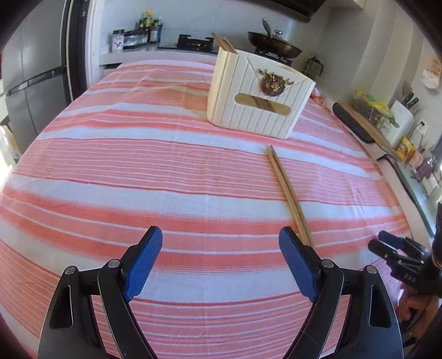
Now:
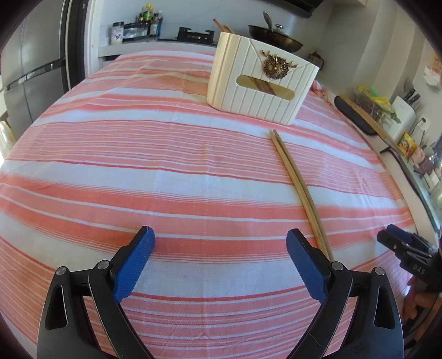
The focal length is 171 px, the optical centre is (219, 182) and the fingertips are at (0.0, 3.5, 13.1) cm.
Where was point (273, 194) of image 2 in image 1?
[266, 211]
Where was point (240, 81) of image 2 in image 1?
[238, 99]
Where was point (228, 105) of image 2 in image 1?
[226, 122]
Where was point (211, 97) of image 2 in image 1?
[210, 114]
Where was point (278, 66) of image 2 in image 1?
[275, 84]
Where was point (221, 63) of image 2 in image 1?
[219, 81]
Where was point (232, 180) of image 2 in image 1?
[229, 199]
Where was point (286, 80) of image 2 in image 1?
[282, 97]
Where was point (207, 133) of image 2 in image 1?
[206, 152]
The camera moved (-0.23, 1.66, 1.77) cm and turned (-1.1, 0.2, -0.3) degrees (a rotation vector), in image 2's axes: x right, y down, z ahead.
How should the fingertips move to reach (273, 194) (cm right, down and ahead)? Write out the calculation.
Match in image 1: (266, 211)
Lens distortion: small
Corrected for the turn = (266, 211) rotated by (1.1, -0.2, 0.3) degrees = (265, 208)
Parallax in y = 208 - 194 = 14 px
Pixels from centre = 208 - 182 = 26 px
Depth = (focal length * move down - pixels from centre * move ahead) / parallax = (171 * 1.66 - 26 * 1.77) / 14 = (283.86 - 46.02) / 14 = 237.84 / 14 = 17.0 cm
Right of the camera = (x - centre x) * depth / focal length = (273 - 219) * 17.0 / 171 = 5.4 cm
Down from the camera = (y - centre y) * depth / focal length = (194 - 182) * 17.0 / 171 = 1.2 cm
Offset = (right, down, depth) - fingertips = (5.4, 1.2, 17.0) - (0.0, 3.5, 13.1) = (5.4, -2.3, 3.9) cm
Between the fingers? no
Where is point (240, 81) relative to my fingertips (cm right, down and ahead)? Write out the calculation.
Match in image 1: (238, 99)
Lens distortion: too large to triangulate
Depth by eye: about 21.7 cm
Right of the camera: about 3.1 cm
Down from the camera: about -14.9 cm
Offset = (right, down, depth) - fingertips = (3.1, -14.9, 21.7) - (0.0, 3.5, 13.1) = (3.1, -18.4, 8.6) cm
Between the fingers? no
